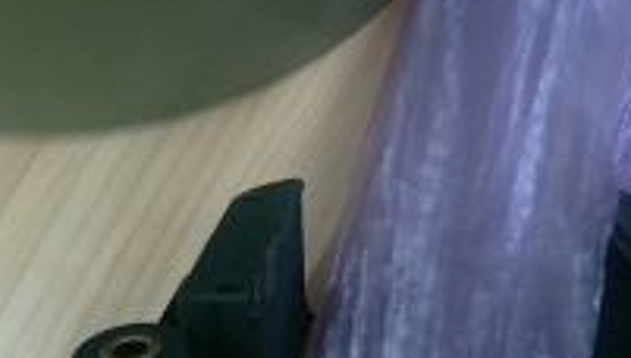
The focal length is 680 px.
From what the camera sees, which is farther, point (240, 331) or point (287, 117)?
point (287, 117)

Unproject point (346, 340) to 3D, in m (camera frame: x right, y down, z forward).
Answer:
(0.004, 0.019, 0.078)

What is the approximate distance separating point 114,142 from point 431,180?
0.067 meters

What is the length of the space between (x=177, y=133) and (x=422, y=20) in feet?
0.174

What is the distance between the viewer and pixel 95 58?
0.109 meters

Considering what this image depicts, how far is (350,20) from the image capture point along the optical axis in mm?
128

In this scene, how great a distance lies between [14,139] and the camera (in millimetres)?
128

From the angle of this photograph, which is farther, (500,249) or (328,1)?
(328,1)

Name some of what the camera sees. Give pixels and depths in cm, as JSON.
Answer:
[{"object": "plastic bag", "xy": [591, 136], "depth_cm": 8.3}]

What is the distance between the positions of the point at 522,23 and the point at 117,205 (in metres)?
0.073

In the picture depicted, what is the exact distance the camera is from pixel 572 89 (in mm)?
84

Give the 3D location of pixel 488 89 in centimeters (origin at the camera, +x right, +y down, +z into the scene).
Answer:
(2.2, -1.1, 8.5)

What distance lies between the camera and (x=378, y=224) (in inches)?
3.23

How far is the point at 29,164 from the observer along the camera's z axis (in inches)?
4.93

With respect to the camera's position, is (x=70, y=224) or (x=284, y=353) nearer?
(x=284, y=353)

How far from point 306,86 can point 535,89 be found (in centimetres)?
5.3

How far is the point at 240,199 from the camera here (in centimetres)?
9.3

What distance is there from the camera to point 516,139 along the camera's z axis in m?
0.082
